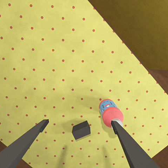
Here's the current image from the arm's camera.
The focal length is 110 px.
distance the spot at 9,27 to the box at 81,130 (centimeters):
43.5
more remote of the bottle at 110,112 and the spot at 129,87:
spot at 129,87
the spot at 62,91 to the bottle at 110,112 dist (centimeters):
19.8
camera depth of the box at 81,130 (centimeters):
40.2
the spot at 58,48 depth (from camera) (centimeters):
40.1
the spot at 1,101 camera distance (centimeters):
43.5
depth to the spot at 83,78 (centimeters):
41.8
